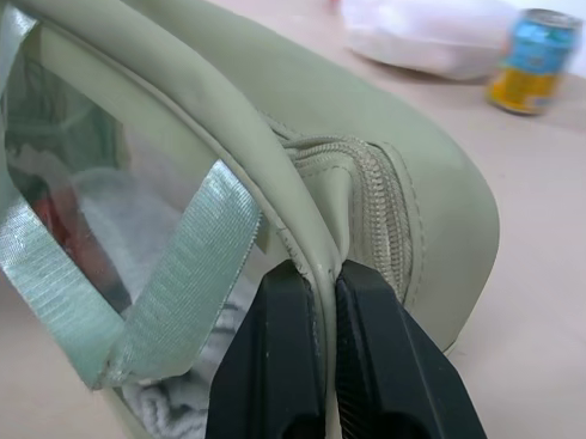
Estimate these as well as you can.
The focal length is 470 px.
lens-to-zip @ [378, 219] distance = 4.2in
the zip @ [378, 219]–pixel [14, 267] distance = 5.3in
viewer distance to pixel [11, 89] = 6.7in
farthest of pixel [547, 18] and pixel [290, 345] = Pixel [547, 18]
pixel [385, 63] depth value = 21.1in
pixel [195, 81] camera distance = 4.3in
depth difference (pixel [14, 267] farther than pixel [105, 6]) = 1.4in
